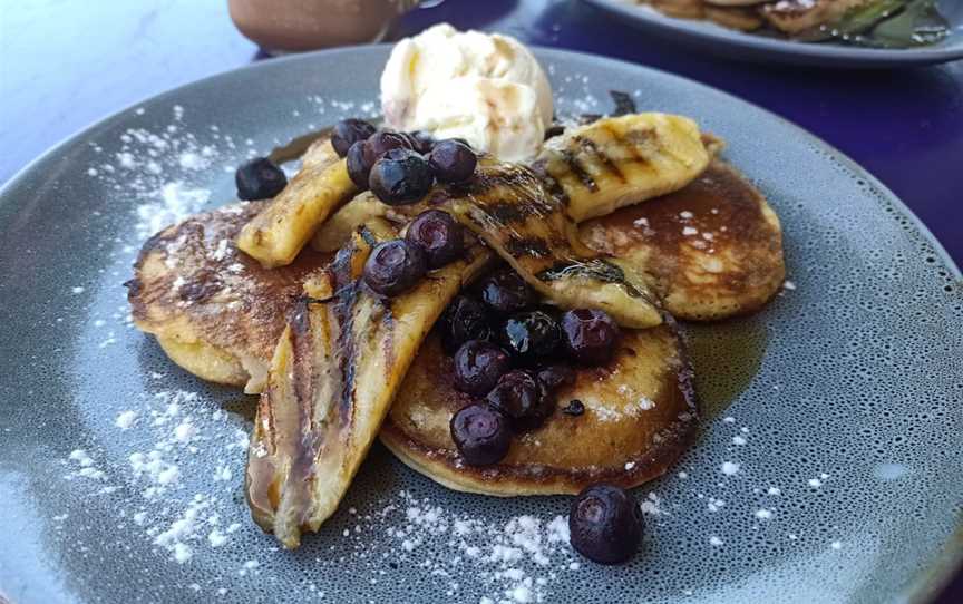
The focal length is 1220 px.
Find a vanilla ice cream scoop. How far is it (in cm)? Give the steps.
Pixel: (468, 90)
Edges: (386, 66), (551, 115)
Apparent size = √((551 − 386)² + (115 − 66)²) = 172 px
Actual size ≈ 5.8 cm
Distance = focal length × actual size ÷ apparent size = 1220 × 5.8 ÷ 172 = 41.1 cm
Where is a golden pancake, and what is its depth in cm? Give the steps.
Pixel: (563, 444)
Edges: (382, 441), (694, 408)
Apparent size = √((694 − 382)² + (441 − 408)²) = 314 px
Actual size ≈ 8.2 cm
Distance = focal length × actual size ÷ apparent size = 1220 × 8.2 ÷ 314 = 31.9 cm
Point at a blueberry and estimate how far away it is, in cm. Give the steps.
Pixel: (605, 524)
Edges: (592, 485), (619, 562)
Apparent size = √((619 − 592)² + (562 − 485)²) = 82 px
Actual size ≈ 2.0 cm
Distance = focal length × actual size ÷ apparent size = 1220 × 2.0 ÷ 82 = 29.8 cm
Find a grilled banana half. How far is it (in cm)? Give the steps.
Pixel: (338, 383)
Edges: (262, 526), (396, 232)
Apparent size = √((396 − 262)² + (526 − 232)²) = 323 px
Actual size ≈ 8.1 cm
Distance = focal length × actual size ÷ apparent size = 1220 × 8.1 ÷ 323 = 30.6 cm
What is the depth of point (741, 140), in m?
0.442
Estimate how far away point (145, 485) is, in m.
0.313
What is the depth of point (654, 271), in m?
0.373
